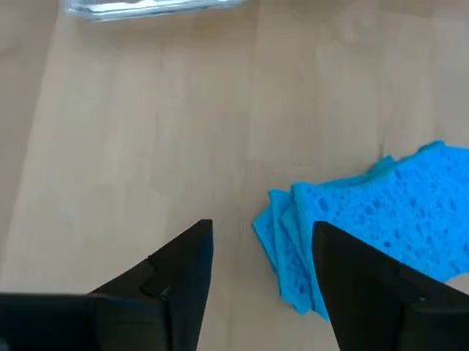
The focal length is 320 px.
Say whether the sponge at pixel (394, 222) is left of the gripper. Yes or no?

No.

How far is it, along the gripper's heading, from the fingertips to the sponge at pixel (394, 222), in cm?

3cm.

